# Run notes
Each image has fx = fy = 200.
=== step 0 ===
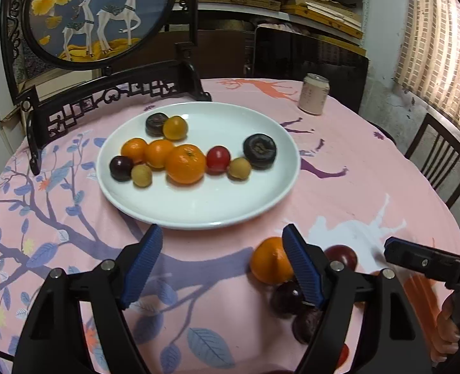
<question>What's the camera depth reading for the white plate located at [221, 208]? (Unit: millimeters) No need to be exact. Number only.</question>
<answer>202</answer>
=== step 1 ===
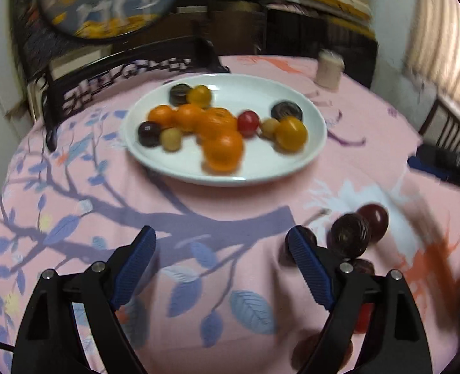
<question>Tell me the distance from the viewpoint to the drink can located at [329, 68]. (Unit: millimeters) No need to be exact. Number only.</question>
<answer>347</answer>
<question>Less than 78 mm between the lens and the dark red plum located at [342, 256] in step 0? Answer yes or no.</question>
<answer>no</answer>
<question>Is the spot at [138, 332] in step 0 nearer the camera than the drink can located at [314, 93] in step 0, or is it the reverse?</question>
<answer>spot at [138, 332] in step 0</answer>
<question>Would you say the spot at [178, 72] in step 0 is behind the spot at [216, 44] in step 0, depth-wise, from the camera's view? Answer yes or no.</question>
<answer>no</answer>
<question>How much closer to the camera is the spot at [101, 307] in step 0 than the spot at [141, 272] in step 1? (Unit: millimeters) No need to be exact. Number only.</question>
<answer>42</answer>
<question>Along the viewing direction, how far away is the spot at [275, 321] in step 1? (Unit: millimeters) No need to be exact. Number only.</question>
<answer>116</answer>
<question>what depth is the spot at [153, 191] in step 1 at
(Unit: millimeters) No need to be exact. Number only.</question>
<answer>183</answer>
